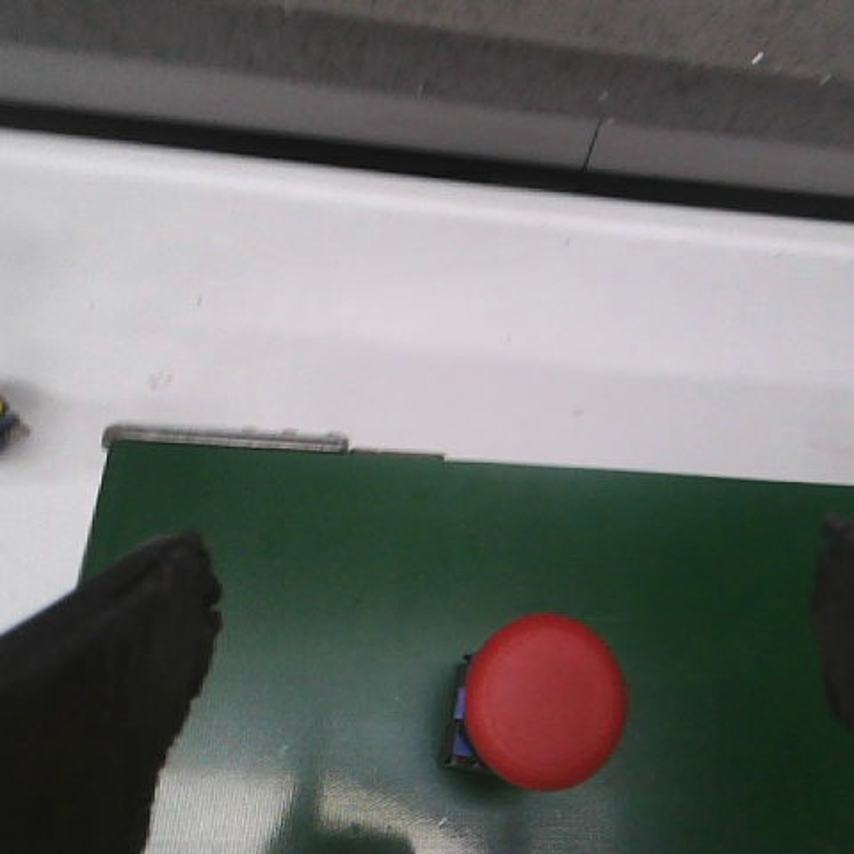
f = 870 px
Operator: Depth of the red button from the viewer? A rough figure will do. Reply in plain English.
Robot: Close to 19 centimetres.
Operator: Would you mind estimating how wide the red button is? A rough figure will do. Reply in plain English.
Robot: The red button: about 3 centimetres.
